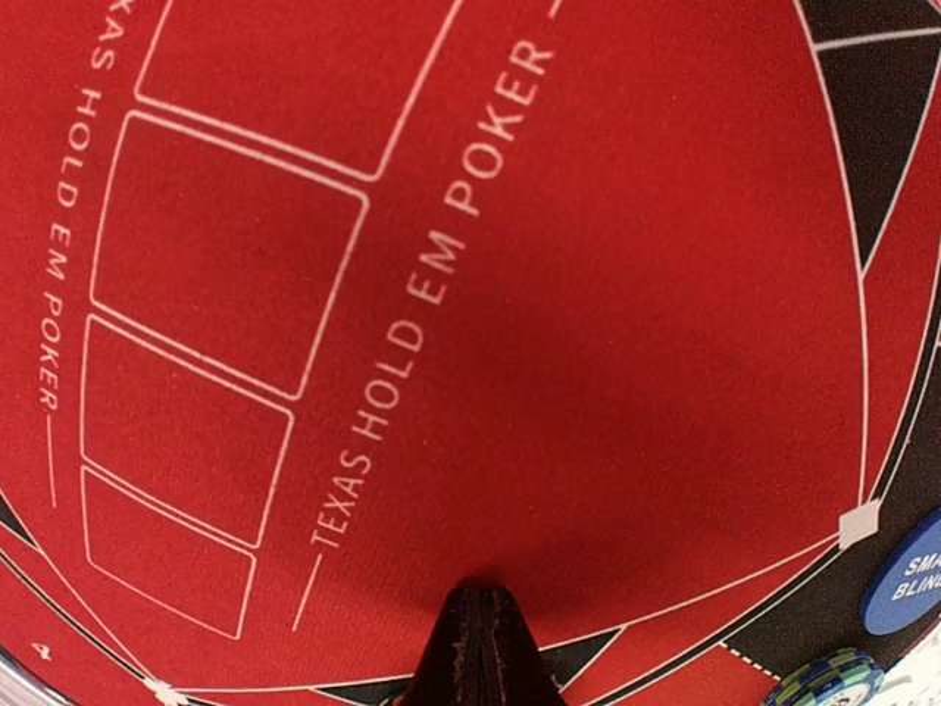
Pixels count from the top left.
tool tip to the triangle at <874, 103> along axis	8 millimetres
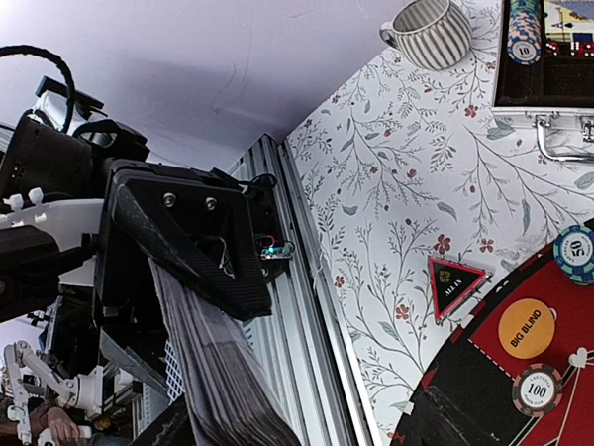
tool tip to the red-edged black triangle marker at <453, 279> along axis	175 millimetres
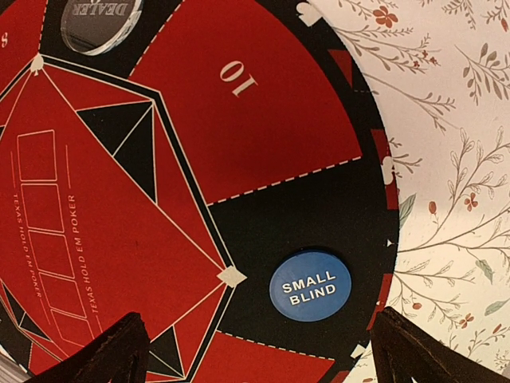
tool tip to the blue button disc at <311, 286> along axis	48 millimetres
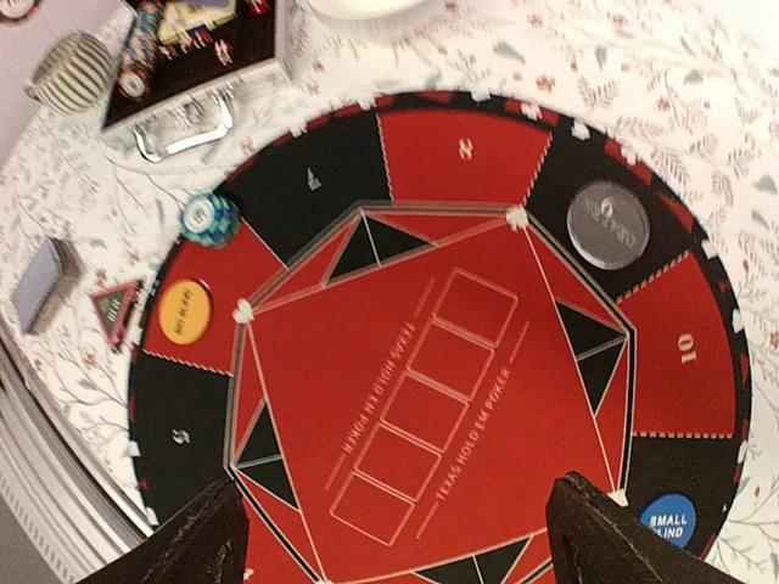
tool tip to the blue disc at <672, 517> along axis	58 millimetres
